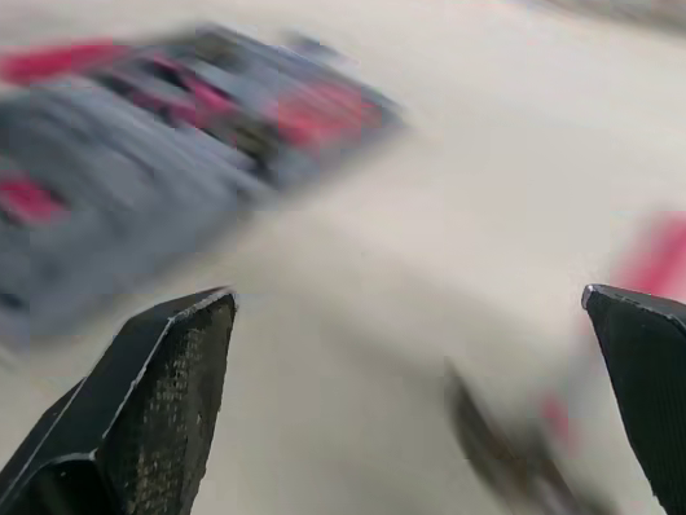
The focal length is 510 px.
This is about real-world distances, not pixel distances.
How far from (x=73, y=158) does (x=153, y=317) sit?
10.26 inches

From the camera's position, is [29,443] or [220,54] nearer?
[29,443]

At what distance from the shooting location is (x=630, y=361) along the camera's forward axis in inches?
3.29

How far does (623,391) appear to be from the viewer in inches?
3.41

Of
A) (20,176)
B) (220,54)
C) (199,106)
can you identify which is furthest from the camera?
(220,54)

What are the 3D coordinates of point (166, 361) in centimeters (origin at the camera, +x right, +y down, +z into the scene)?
(-2.4, 1.4, 6.9)

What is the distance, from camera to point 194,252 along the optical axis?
235 millimetres

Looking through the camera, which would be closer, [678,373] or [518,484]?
[678,373]

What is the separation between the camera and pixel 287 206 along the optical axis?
265 millimetres

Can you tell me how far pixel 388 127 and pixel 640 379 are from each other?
0.852 ft

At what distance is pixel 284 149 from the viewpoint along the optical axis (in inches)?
11.60

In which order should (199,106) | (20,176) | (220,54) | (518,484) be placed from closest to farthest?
(518,484)
(20,176)
(199,106)
(220,54)

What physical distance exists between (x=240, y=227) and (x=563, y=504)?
0.178m

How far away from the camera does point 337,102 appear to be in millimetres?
335

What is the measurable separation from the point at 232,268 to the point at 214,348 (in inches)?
5.99

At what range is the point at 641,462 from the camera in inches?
3.12

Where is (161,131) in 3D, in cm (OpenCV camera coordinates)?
(-10.9, -7.5, 31.0)

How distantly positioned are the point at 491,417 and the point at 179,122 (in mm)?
253

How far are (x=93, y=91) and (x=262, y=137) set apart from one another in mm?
136

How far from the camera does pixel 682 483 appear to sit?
0.068m

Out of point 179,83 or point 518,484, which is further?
point 179,83

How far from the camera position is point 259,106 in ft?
1.086

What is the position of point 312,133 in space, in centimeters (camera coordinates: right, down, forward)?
(-1.8, -7.3, 30.6)
